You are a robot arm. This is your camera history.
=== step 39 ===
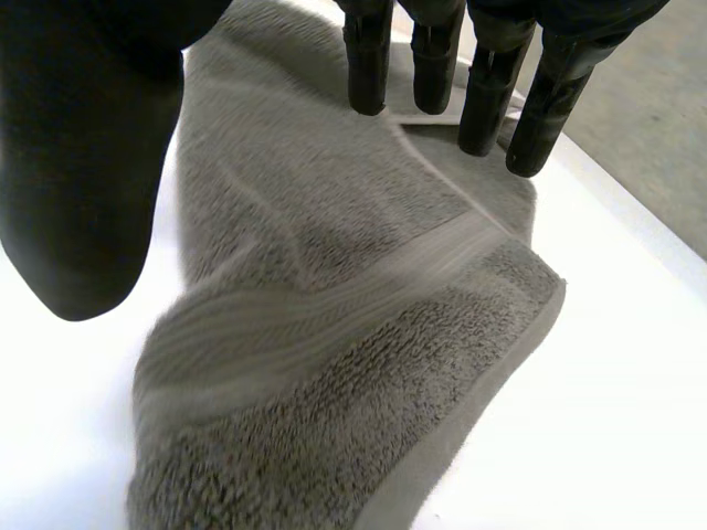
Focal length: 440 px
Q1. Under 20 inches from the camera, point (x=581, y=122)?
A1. no

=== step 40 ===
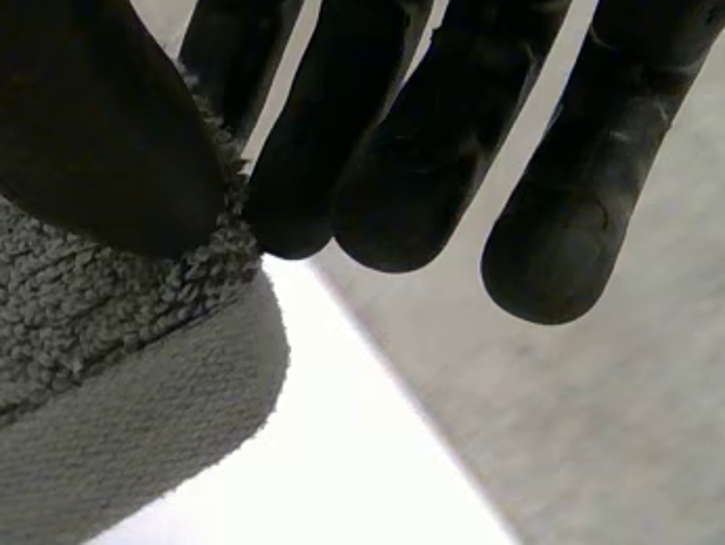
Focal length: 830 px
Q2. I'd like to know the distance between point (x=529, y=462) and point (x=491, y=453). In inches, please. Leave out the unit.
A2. 1.3

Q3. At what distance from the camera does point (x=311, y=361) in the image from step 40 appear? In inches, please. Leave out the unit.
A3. 25.3

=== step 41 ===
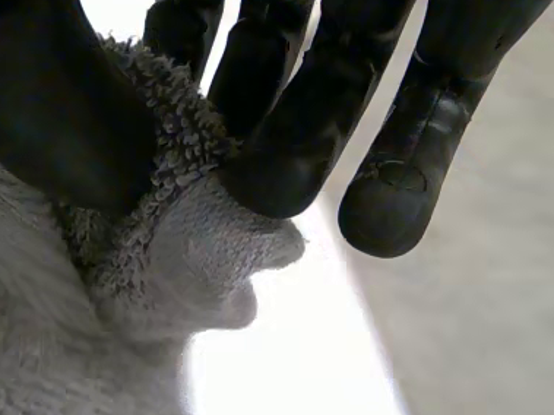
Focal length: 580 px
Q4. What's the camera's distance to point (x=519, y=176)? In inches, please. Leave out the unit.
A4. 25.2

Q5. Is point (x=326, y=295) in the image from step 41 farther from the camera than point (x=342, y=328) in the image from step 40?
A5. no

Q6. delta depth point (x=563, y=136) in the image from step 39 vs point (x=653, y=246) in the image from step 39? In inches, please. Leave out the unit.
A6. 8.5

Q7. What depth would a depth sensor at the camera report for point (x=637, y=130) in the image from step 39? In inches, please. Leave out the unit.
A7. 26.7

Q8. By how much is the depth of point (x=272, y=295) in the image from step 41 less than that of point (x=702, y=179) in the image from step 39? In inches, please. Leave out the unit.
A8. 5.6

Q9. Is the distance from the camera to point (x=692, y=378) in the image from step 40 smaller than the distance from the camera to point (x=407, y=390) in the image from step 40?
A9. yes

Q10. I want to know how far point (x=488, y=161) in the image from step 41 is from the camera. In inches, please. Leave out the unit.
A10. 26.1

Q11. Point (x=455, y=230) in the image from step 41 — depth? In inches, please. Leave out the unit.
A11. 25.7

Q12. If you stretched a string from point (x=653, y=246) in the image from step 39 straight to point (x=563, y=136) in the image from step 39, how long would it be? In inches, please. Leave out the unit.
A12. 11.7

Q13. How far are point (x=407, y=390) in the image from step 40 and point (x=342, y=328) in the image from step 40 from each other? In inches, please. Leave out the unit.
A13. 3.1

